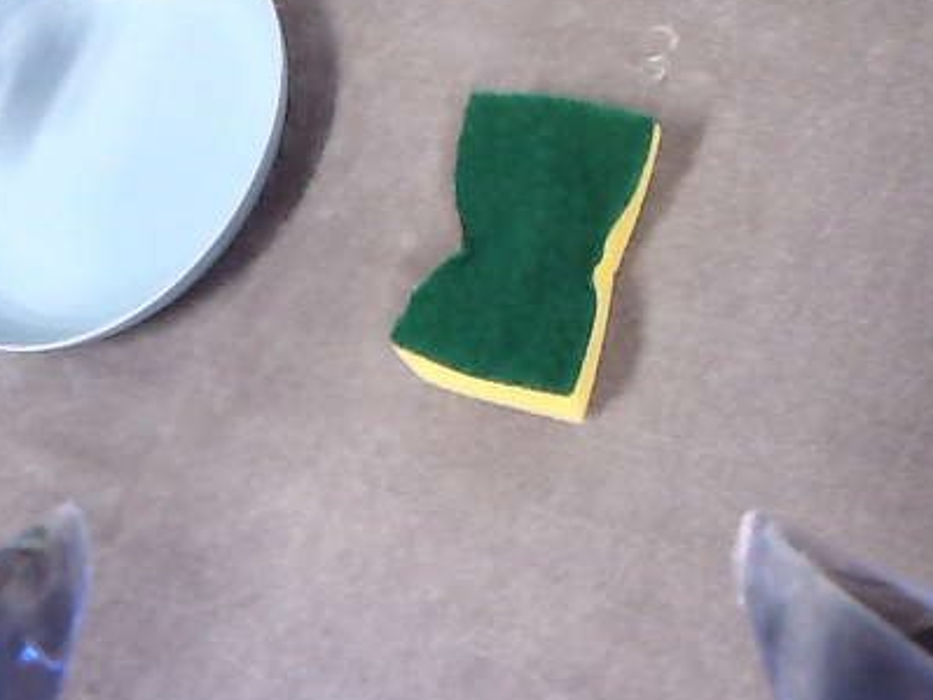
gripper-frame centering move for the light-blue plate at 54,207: 6.2 inches to the left; 1.6 inches down
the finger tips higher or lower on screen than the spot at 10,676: Higher
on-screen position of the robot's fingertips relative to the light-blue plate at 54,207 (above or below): Below
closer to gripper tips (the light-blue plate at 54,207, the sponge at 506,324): The sponge
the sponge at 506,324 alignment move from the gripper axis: 1.1 inches to the right; 1.8 inches down
